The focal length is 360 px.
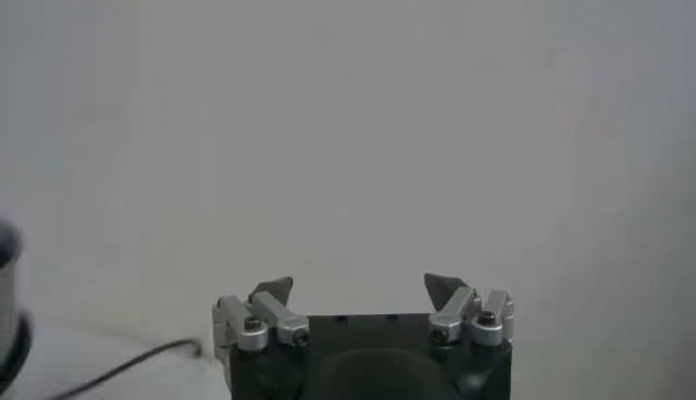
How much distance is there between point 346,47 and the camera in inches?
15.58

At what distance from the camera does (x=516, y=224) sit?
417 millimetres

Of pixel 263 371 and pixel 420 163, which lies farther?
pixel 420 163

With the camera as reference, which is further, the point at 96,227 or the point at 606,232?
the point at 96,227

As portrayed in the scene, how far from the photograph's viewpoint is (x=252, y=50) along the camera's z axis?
1.335 feet

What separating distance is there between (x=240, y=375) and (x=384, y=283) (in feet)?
1.078

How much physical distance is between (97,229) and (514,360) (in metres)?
0.576

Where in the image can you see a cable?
[131,364]

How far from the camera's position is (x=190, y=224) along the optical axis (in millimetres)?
463

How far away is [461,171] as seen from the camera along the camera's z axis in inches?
16.21

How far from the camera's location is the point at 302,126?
420 mm

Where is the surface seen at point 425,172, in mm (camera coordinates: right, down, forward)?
(87, -39, 416)

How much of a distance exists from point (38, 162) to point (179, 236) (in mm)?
219

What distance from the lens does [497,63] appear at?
0.384m

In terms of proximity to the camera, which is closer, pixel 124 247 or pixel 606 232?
pixel 606 232

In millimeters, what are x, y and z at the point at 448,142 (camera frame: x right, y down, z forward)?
(111, -72, 407)

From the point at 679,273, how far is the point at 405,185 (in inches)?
12.92

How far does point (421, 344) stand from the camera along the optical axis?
0.144m
